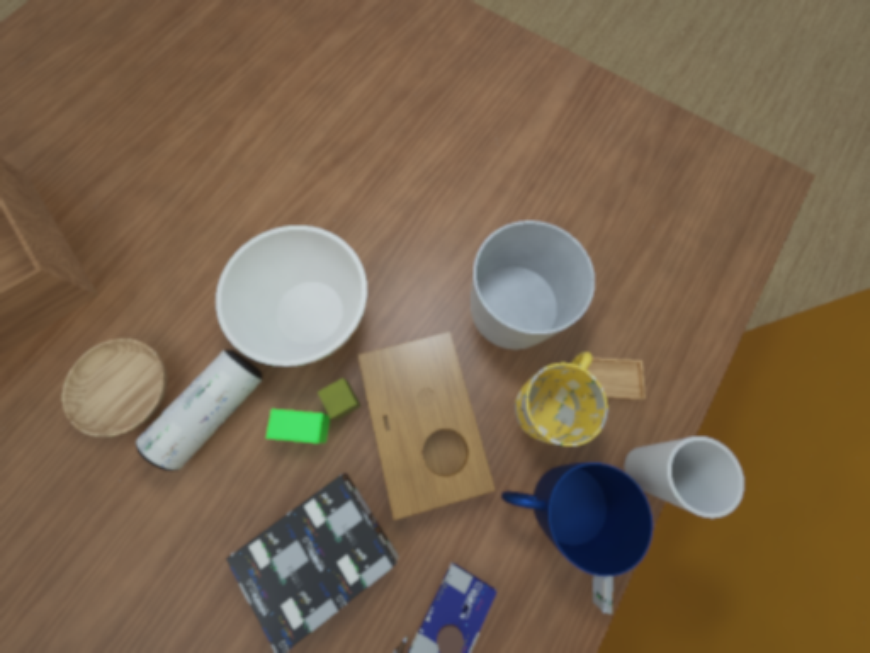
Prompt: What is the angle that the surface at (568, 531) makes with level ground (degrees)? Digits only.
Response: 0

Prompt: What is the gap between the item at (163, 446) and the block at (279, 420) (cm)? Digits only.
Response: 3.8

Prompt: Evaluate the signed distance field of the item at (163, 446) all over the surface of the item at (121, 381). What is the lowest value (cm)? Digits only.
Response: 1.6

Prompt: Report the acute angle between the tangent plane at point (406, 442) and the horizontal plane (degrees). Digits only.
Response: 0

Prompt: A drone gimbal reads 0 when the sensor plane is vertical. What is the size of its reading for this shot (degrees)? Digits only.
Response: 74

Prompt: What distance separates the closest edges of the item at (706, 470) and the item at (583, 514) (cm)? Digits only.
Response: 1.9

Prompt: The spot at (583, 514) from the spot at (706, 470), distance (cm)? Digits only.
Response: 13.3

